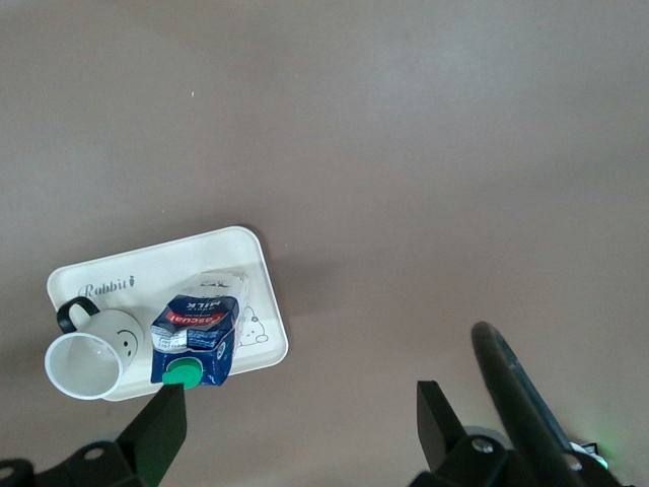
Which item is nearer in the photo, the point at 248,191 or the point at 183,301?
the point at 183,301

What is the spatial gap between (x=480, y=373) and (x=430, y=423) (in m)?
0.564

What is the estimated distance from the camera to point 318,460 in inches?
25.85

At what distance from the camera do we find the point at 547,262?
583 mm

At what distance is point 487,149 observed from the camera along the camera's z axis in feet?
1.757

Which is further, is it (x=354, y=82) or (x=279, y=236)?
(x=279, y=236)

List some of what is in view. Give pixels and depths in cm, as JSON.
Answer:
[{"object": "tray", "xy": [259, 264], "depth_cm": 55.6}]

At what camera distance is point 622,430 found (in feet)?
2.209

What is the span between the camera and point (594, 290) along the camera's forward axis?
0.600 metres

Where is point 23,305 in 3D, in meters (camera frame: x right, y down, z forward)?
(-0.436, 0.087, 0.559)

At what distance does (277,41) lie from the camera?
0.488m

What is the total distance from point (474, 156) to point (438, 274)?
17.4cm

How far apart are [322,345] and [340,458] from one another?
21.5 cm

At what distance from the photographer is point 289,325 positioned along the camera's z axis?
0.589 meters

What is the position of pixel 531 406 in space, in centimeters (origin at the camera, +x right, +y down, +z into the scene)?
(5.3, 4.2, 10.1)

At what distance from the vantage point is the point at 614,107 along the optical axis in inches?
20.81

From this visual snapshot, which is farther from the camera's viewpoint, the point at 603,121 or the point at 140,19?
the point at 603,121

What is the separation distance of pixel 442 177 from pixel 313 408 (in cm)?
41.0
